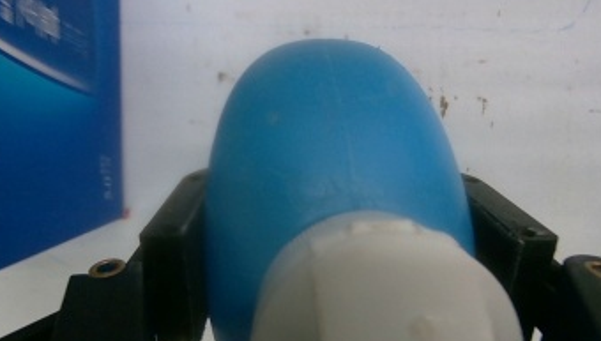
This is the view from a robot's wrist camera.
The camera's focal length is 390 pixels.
### From where this photo was taken, how far away is the white plastic cap at (386, 310) in centimetres? No need to be exact. Just the number.
5

### What distance separates the point at (213, 92) from the camera in centimetres? No need to be exact. Just the number.
30

### In this photo, does the point at (248, 41) lie less than 50cm from the point the shot was taken from? (yes/no)
yes

